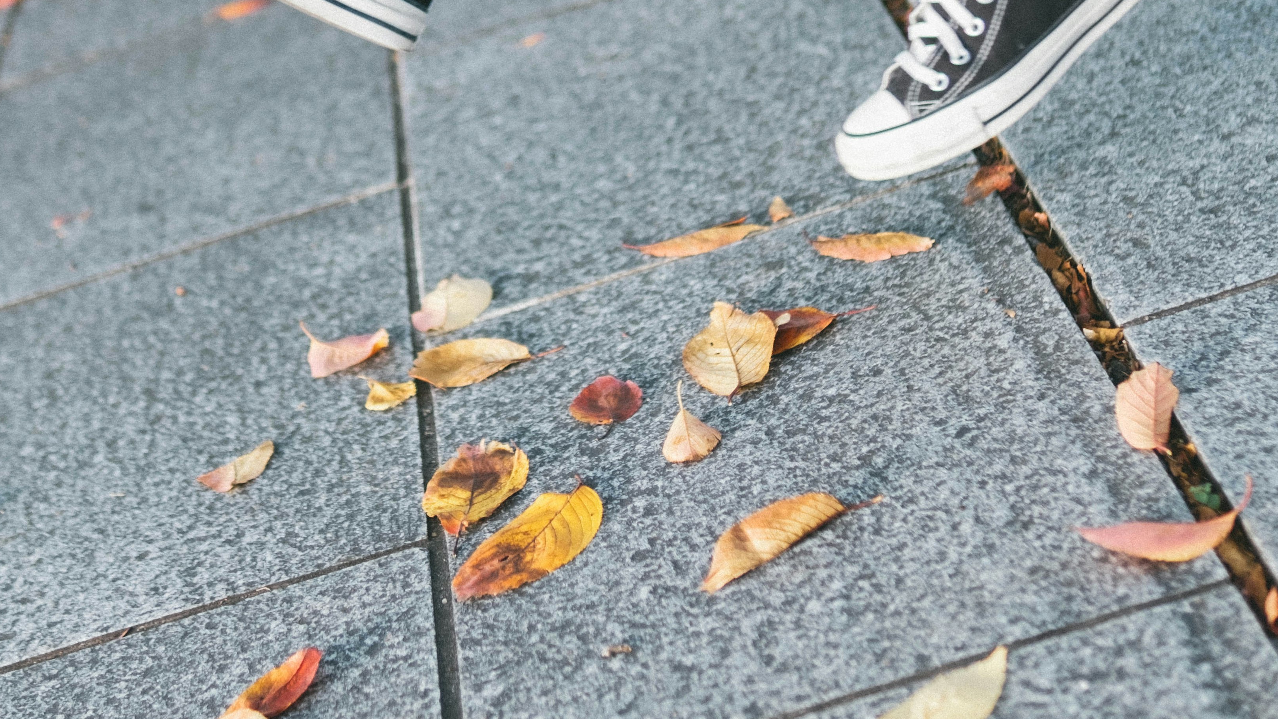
In terms of distance to the camera, which is greater: the point at (828, 581) or the point at (1257, 143)?
[A] the point at (1257, 143)
[B] the point at (828, 581)
-> [A]
In this picture, how far from the camera is the granite paving slab at (817, 422)?
[A] 2.7 metres
[B] 1.5 metres
-> [B]
How far off is the point at (226, 336) from whoever took this picture?
[A] 1.3 metres
[B] 0.9 metres
[C] 0.6 metres
[D] 1.8 metres
-> [D]
Camera distance of the point at (872, 298)?
[A] 2.3 metres
[B] 0.8 metres
[C] 1.6 metres
[D] 1.1 metres
-> [C]
Straight-line distance, the granite paving slab at (817, 422) to the point at (872, 298)?
[A] 0.1 metres
[B] 0.2 metres
-> [A]
